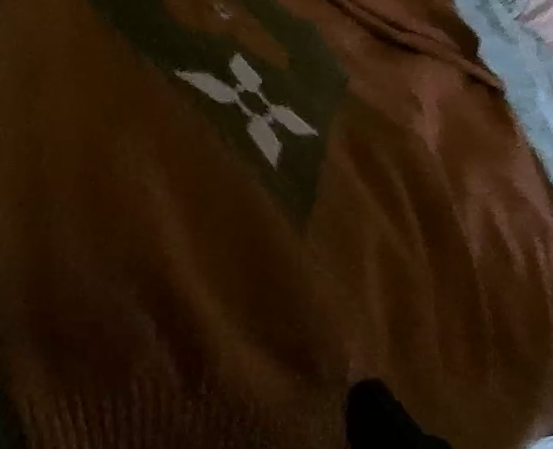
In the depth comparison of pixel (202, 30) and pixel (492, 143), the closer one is pixel (202, 30).
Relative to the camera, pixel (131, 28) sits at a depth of 163 mm.
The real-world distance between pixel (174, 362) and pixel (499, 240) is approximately 238 mm.
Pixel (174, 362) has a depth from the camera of 117 mm.
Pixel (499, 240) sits 290 mm from the camera.
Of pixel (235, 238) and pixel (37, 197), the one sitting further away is pixel (235, 238).
